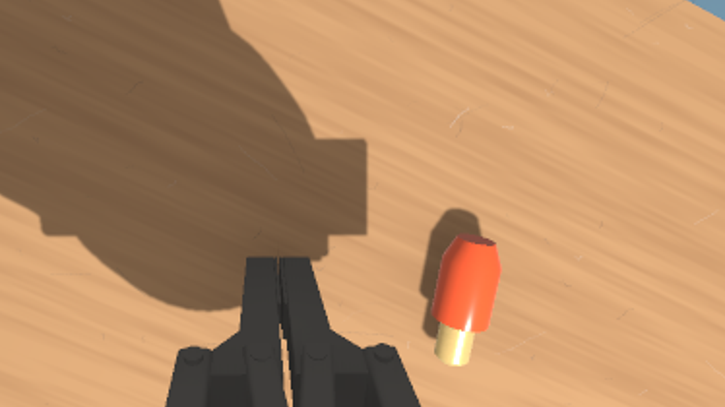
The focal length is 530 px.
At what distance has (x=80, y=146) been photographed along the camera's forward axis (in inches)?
5.60

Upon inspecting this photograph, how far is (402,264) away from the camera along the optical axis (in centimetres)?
17.3

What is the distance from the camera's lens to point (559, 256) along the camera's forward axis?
0.184 m

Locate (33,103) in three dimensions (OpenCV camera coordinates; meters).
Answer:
(-0.095, -0.029, 0.136)

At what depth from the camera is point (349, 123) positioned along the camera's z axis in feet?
0.520

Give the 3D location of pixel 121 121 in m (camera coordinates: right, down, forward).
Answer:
(-0.071, -0.024, 0.143)

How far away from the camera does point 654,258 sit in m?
0.191

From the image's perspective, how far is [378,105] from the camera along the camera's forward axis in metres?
0.159

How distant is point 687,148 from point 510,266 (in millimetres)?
64

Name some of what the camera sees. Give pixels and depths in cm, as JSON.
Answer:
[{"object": "plug", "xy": [464, 295], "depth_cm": 16.2}]

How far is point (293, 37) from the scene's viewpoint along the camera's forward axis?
0.149 meters

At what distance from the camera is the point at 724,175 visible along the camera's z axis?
0.189m
